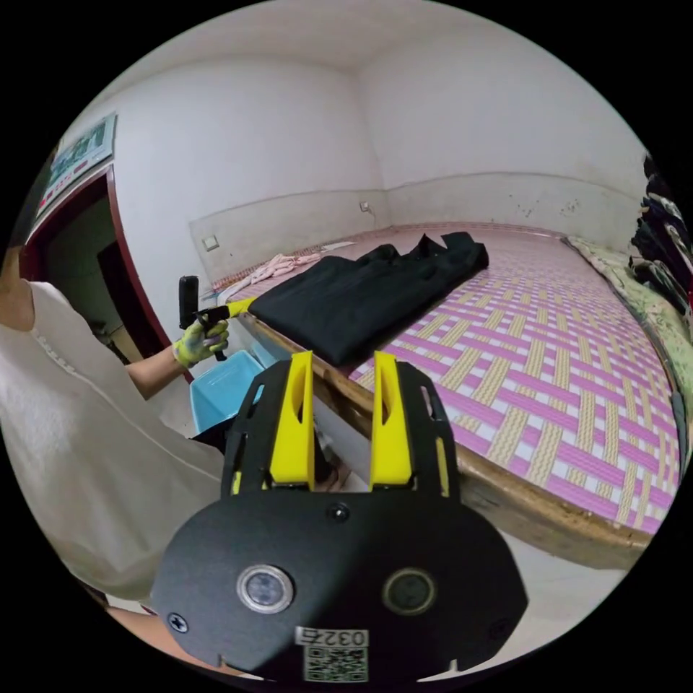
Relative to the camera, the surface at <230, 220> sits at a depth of 123.8 centimetres.
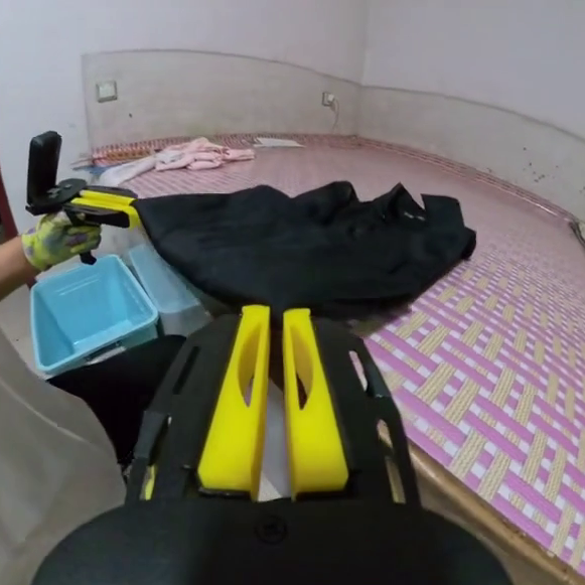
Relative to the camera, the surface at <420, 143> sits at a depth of 192.1 centimetres.
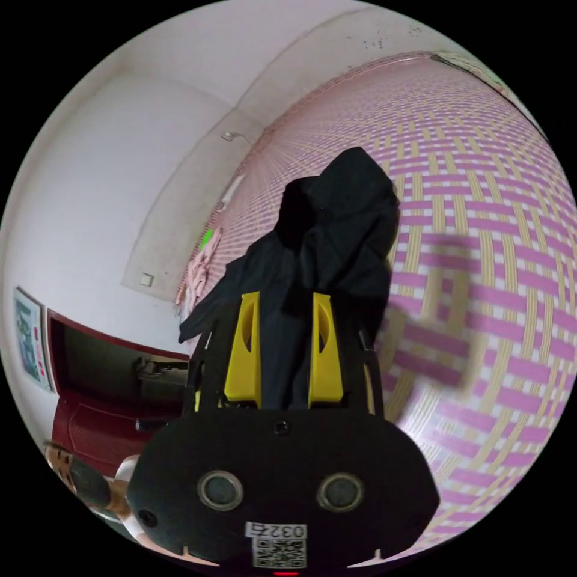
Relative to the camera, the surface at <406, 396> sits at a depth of 13.7 centimetres.
